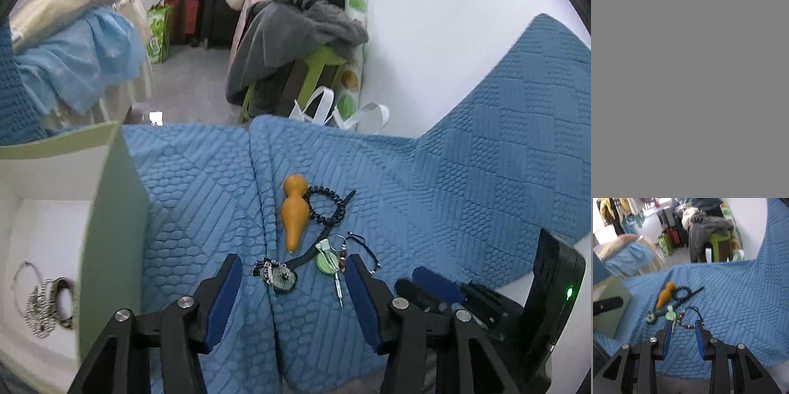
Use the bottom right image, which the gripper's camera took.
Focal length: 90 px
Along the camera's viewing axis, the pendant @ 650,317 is 0.22 meters out.
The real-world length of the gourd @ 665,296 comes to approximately 0.08 meters.
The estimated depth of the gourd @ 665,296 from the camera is 0.23 meters.
